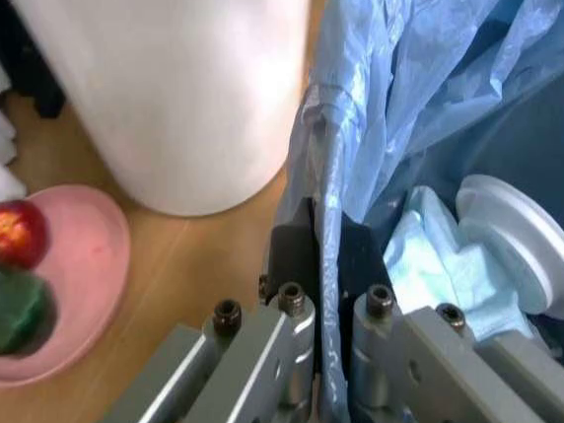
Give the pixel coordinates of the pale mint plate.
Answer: This photo doesn't show any pale mint plate.
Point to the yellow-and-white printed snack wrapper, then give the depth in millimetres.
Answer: I'd need a view that shows the yellow-and-white printed snack wrapper, and this one doesn't.
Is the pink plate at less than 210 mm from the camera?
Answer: nope
